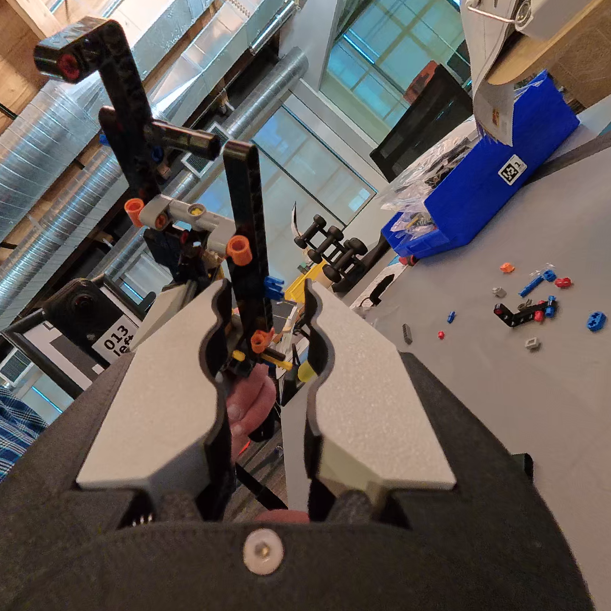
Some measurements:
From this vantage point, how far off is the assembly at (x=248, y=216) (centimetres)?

11.8

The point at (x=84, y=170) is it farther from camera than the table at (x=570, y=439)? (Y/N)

Y

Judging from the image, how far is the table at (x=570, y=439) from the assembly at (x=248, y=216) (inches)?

8.5

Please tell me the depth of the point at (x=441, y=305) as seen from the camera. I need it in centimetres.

49.0

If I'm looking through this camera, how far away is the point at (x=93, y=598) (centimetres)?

4.0

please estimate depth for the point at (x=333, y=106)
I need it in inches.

200.1

